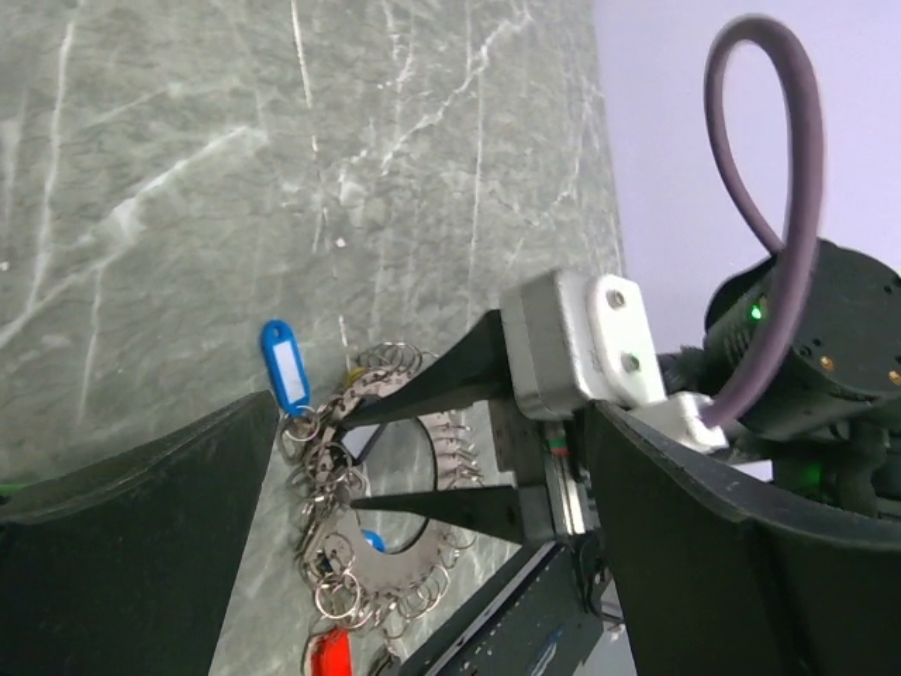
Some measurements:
Input: How far left/right must the TCP travel to sit in line with the blue-tagged key near (x=279, y=345)? Reply in plain English.
Output: 0.079 meters left, more or less.
Input: How much reach is still needed along the approach axis to get level with the blue-tagged key near (x=279, y=345)? Reply in plain English.
Output: Approximately 0.090 meters.
